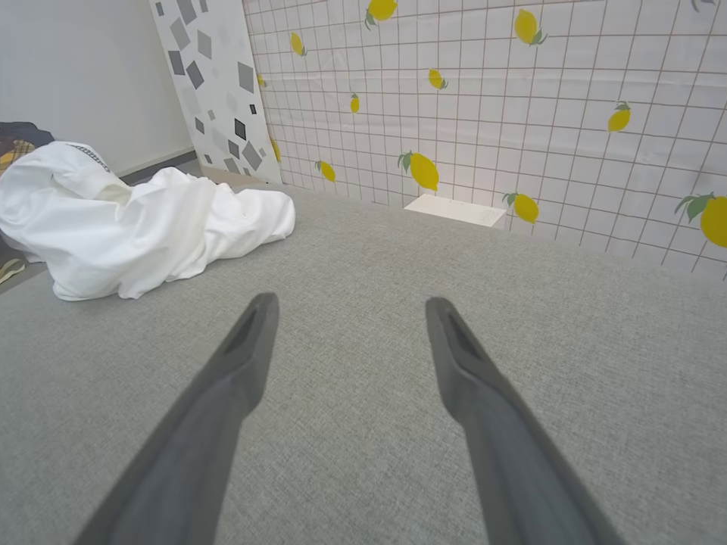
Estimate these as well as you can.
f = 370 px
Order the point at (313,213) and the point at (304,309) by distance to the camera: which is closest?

point at (304,309)

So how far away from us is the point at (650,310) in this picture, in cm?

25.4

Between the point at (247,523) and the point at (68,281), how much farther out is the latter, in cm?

12.5

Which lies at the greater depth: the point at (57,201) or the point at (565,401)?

point at (57,201)

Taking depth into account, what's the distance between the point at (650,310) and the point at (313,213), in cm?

30.9

